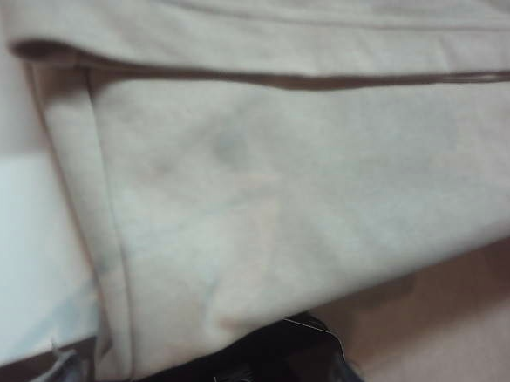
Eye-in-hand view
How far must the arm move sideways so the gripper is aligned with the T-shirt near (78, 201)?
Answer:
Left by 4.2 centimeters
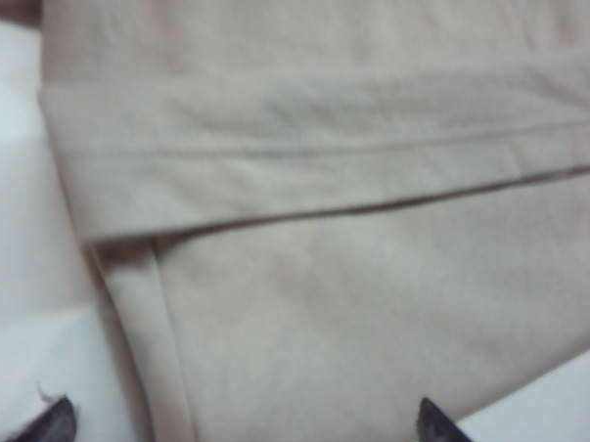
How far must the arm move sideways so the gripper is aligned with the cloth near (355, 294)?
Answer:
Right by 3.4 centimeters
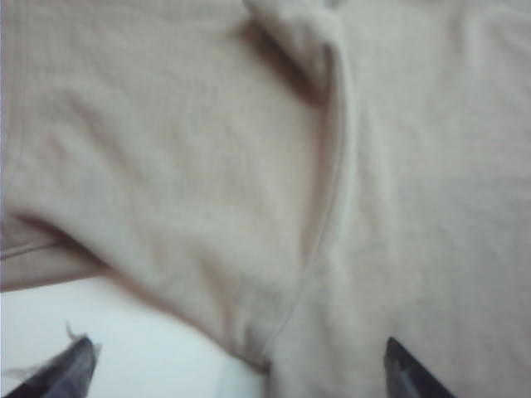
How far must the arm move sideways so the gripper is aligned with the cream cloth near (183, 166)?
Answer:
Left by 4.2 centimeters
